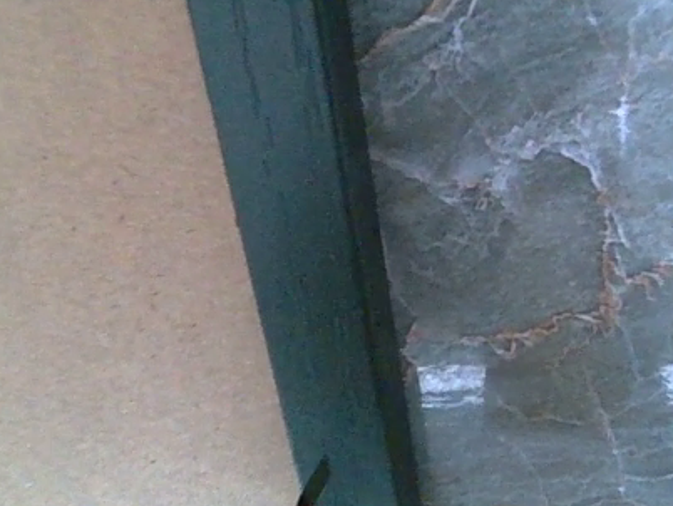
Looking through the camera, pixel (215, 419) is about 10.7cm away.
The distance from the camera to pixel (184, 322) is 10.3cm.
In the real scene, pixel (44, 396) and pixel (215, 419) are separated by 2.9cm, point to point.
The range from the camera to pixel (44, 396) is 11.2cm.
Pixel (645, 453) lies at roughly 9.9cm from the camera.
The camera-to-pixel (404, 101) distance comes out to 8.8cm.
